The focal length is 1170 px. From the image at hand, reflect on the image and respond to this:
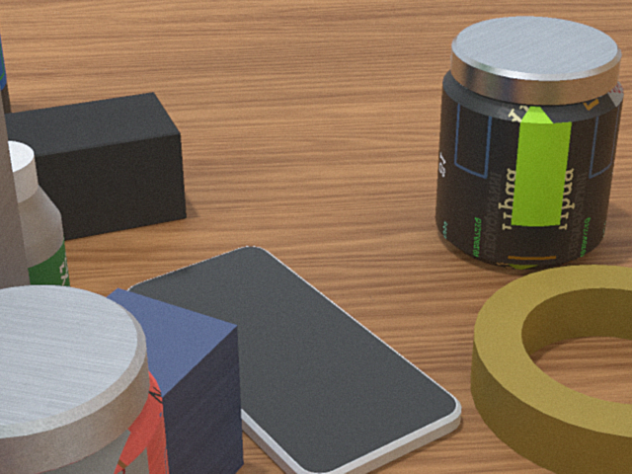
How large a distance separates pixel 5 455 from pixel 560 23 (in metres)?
0.366

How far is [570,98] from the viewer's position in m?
0.491

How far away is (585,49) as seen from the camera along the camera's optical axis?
1.672 feet

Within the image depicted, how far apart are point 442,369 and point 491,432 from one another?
0.135 feet

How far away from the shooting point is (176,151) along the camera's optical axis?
55.8cm

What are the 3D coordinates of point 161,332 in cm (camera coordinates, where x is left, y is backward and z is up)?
(5.1, -38.8, -3.2)

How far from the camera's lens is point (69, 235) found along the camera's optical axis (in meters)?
0.559

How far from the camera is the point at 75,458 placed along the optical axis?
10.33 inches

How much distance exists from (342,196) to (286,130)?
84 mm

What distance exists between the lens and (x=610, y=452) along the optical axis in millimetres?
403

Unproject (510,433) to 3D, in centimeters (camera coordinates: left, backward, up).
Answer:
(-7.1, -42.7, -7.1)

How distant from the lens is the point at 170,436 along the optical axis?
369mm

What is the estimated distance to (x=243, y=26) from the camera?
81.2cm

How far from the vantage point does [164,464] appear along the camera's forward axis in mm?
293

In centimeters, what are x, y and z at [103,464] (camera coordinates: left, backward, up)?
(4.9, -26.9, -5.2)

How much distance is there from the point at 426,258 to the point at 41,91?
0.967 feet

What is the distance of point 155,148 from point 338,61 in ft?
0.762

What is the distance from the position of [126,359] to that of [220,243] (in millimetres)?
285
